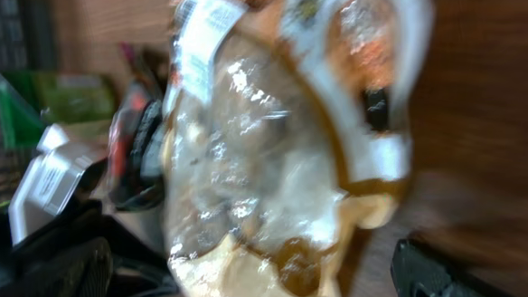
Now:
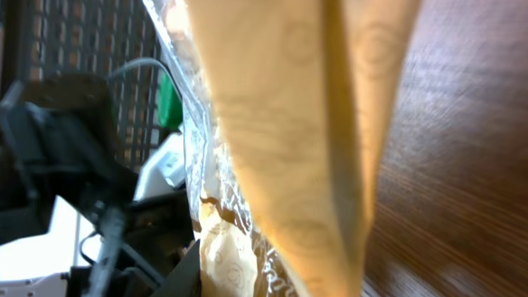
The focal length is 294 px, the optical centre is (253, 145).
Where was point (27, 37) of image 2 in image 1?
out of view
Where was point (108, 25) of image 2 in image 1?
out of view
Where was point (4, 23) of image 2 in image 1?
out of view
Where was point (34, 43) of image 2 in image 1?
out of view
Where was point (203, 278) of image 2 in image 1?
on the gripper
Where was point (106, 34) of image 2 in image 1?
out of view
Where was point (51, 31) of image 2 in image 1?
out of view
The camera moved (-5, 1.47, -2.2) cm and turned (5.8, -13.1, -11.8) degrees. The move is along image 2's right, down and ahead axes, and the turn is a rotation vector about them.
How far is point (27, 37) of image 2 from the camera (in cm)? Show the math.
Match in image 1: out of view, so can't triangulate
Depth: about 40.2 cm
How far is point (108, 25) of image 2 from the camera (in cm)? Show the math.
Match in image 1: out of view, so can't triangulate
Depth: about 46.4 cm
